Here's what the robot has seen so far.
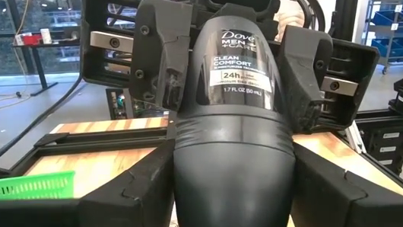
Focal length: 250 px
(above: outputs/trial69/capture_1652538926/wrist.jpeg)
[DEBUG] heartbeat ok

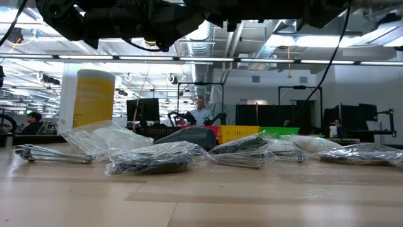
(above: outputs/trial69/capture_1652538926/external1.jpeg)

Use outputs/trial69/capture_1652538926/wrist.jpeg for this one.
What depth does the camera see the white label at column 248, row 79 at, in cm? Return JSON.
{"answer_cm": 9.1}
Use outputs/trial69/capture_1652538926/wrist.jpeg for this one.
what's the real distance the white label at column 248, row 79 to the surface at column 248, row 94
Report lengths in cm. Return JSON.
{"answer_cm": 0.7}
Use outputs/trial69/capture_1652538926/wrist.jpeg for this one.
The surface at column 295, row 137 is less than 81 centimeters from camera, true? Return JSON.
{"answer": true}
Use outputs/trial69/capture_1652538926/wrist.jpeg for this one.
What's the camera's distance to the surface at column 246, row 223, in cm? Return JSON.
{"answer_cm": 7.3}
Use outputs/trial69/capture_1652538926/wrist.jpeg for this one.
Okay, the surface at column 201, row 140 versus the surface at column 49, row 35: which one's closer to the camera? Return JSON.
{"answer": "surface at column 201, row 140"}
